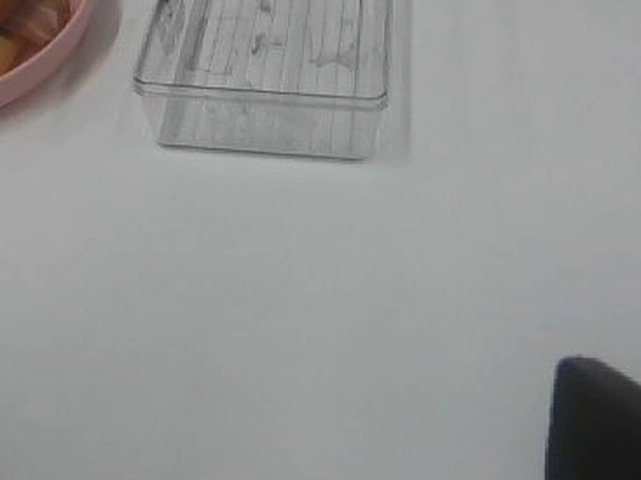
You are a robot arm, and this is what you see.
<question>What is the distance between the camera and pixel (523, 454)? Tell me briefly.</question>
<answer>0.378 m or so.</answer>
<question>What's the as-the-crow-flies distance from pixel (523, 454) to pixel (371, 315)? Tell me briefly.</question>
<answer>roughly 0.089 m</answer>
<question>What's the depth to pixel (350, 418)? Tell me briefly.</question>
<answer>About 0.384 m.</answer>
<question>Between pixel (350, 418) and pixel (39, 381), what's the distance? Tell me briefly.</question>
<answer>My estimate is 0.139 m.</answer>
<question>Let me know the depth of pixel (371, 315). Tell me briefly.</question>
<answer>It's 0.416 m away.</answer>
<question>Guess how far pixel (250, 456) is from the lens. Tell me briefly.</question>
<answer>Its depth is about 0.371 m.</answer>
